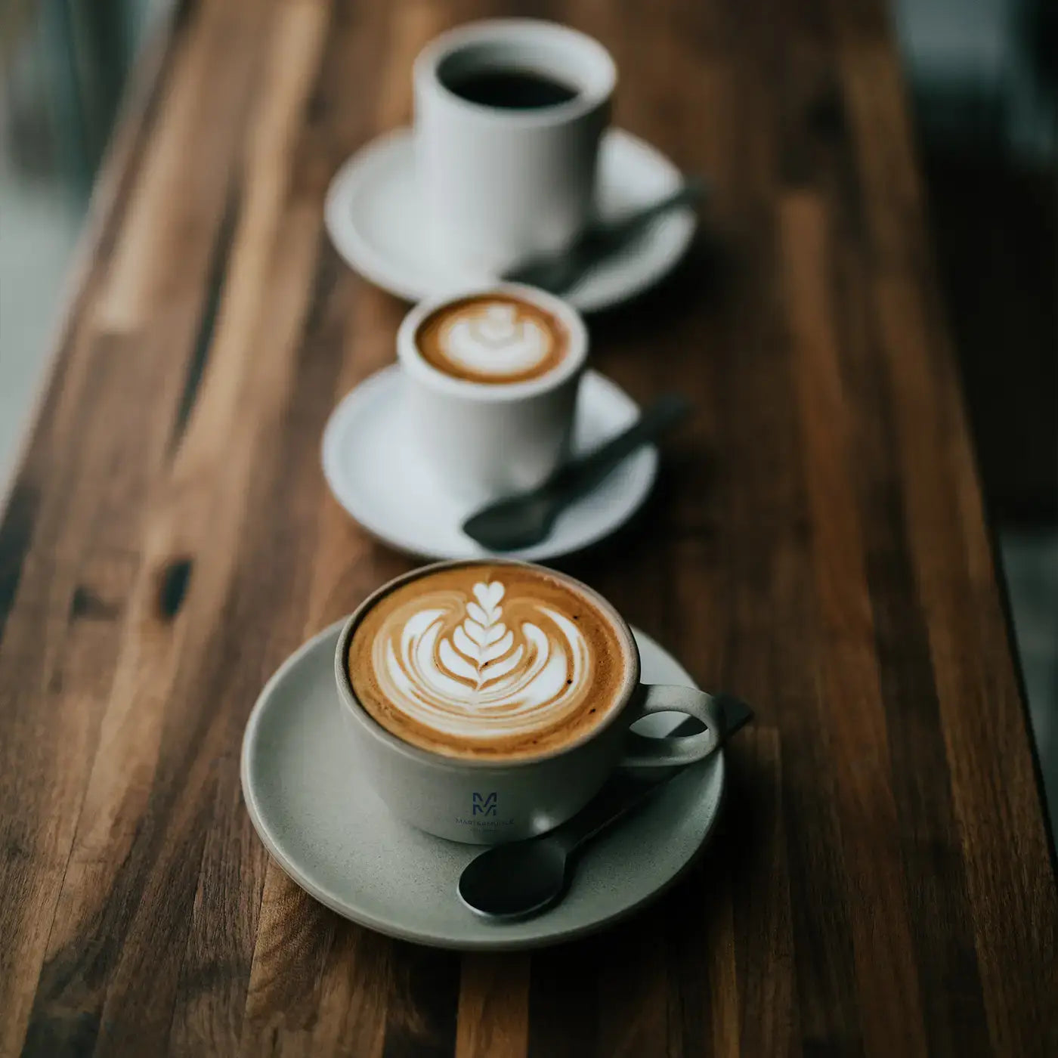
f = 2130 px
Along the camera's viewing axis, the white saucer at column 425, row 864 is twenty-six inches out.
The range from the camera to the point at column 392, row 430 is thirty-three inches.
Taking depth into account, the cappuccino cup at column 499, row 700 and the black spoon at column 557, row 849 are two inches apart.
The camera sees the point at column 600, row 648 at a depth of twenty-seven inches.
